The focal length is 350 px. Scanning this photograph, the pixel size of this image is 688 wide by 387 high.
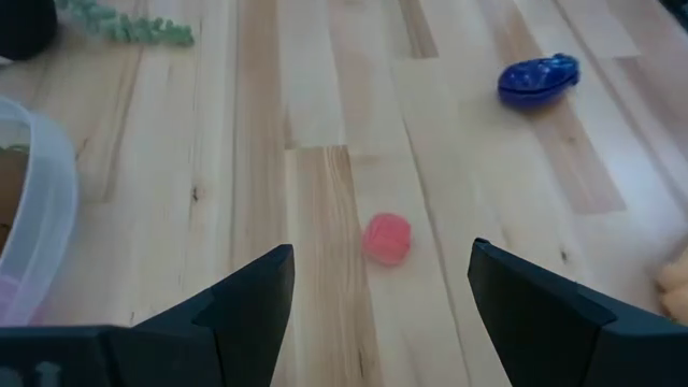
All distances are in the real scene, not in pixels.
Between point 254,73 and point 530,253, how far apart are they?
237 millimetres

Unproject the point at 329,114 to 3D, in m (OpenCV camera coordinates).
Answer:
(-0.013, -0.061, 0.257)

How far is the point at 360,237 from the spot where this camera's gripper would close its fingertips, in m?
0.10

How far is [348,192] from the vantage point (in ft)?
0.74

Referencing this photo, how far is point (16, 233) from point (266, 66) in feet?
0.64

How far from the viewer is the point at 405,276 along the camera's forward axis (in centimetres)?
20.2

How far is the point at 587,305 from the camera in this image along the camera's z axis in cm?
6.4

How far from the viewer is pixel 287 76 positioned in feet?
0.90

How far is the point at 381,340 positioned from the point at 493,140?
15.9 centimetres

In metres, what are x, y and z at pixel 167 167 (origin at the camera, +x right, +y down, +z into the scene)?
(-0.122, -0.020, 0.234)

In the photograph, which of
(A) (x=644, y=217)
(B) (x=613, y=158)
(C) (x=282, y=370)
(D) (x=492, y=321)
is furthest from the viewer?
(B) (x=613, y=158)

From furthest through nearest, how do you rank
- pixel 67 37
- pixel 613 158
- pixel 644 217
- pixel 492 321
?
pixel 67 37, pixel 613 158, pixel 644 217, pixel 492 321

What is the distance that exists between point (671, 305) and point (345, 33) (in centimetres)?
28.9

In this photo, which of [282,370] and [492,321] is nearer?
[492,321]

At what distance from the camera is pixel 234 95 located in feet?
0.87

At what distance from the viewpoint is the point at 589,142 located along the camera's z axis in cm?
25.0

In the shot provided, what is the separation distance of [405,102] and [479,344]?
17.2 cm

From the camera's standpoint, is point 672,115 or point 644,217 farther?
point 672,115

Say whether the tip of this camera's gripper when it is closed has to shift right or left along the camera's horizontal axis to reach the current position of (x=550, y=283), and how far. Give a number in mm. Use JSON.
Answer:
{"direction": "right", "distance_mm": 34}

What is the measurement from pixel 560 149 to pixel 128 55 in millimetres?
343

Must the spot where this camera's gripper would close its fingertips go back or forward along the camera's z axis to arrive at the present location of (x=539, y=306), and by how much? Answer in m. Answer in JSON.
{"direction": "back", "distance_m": 0.038}

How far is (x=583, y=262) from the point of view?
0.21m

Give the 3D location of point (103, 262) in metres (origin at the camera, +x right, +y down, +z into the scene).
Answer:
(-0.143, 0.038, 0.203)

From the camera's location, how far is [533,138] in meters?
0.25

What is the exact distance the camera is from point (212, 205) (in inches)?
8.70

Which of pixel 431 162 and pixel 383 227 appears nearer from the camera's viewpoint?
pixel 383 227

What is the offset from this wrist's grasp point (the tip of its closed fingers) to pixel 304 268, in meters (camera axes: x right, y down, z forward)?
(-0.035, 0.022, 0.094)
